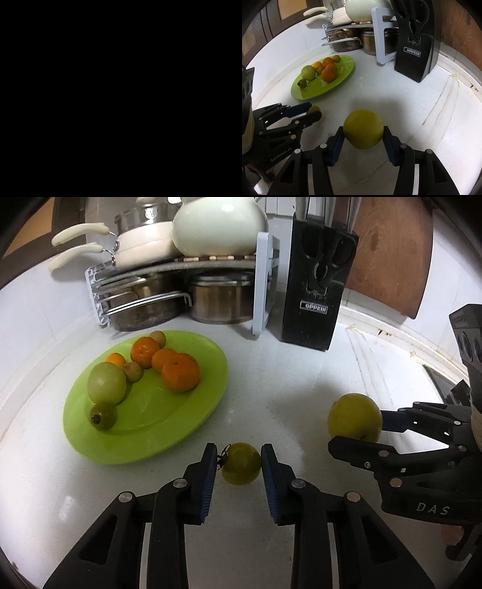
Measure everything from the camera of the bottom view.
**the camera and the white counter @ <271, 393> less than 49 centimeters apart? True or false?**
True

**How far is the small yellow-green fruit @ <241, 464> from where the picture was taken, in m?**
0.113 meters

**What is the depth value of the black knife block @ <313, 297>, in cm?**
22.3 centimeters

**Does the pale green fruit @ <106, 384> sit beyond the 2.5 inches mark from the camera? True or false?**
True

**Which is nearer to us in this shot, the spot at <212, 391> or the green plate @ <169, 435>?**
The green plate @ <169, 435>

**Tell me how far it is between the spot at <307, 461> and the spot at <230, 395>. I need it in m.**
0.106 meters

